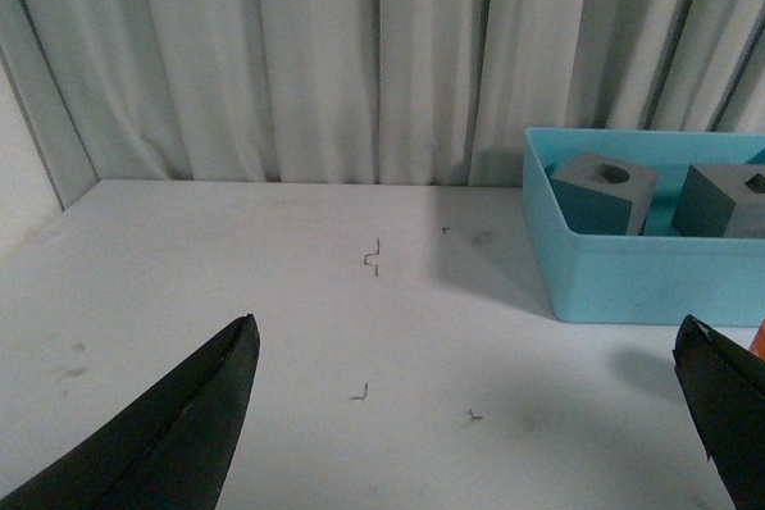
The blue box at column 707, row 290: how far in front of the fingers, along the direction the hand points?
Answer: 0.274 metres
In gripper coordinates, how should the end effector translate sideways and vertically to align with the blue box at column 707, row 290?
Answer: Right: 0.252 metres, down: 0.211 metres
